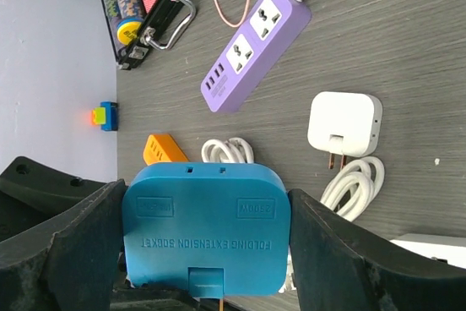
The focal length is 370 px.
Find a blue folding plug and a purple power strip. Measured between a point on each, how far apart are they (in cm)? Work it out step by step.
Blue folding plug: at (206, 230), depth ≈ 13.8 cm
Purple power strip: at (257, 44), depth ≈ 39.3 cm
Offset across the image ≈ 15.6 cm
Depth offset = 39.3 − 13.8 = 25.5 cm
Straight-line distance = √(offset across the image² + depth offset²) = √(15.6² + 25.5²) = 29.9 cm
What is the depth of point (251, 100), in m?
0.442
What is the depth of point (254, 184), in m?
0.132
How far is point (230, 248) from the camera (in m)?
0.140
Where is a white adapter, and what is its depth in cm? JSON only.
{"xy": [345, 124], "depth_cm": 33.0}
